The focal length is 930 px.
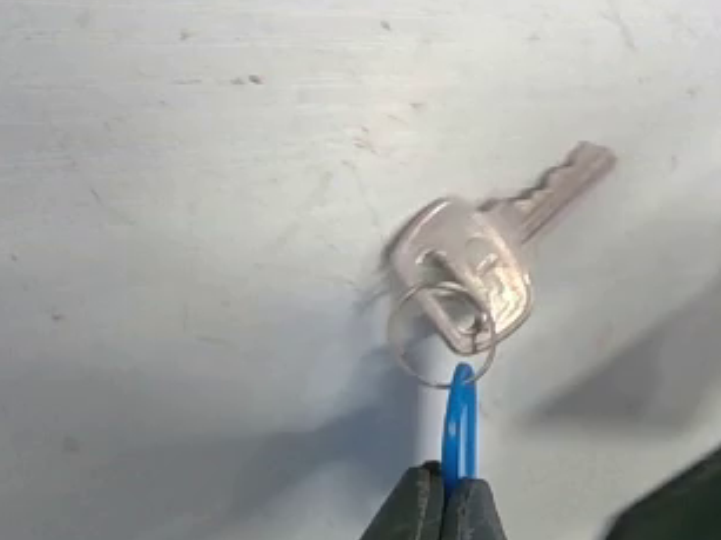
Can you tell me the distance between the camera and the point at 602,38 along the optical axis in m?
0.17

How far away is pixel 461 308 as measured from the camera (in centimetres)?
16.4

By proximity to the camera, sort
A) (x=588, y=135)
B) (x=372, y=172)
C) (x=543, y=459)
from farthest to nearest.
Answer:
(x=543, y=459) > (x=588, y=135) > (x=372, y=172)

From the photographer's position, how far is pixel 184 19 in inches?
4.92

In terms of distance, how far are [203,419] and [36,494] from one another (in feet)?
0.09

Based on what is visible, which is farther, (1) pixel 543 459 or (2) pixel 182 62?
(1) pixel 543 459

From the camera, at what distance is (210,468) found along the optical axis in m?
0.15

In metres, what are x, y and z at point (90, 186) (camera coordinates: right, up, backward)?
(-0.034, 0.010, -0.124)

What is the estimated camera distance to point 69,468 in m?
0.13

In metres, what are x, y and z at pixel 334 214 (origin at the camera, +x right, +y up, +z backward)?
(-0.004, 0.008, -0.147)

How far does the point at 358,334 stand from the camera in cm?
15.7

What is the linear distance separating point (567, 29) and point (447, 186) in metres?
0.04

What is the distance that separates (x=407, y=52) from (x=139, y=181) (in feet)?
0.15

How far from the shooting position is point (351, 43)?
5.50 inches

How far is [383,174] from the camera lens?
15.0 centimetres

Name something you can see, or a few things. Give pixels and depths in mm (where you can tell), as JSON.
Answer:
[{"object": "silver key", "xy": [480, 254], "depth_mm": 166}, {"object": "keyring", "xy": [463, 421]}, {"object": "small metal ring", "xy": [435, 322]}]

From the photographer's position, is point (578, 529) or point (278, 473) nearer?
point (278, 473)

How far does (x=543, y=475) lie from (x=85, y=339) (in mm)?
111
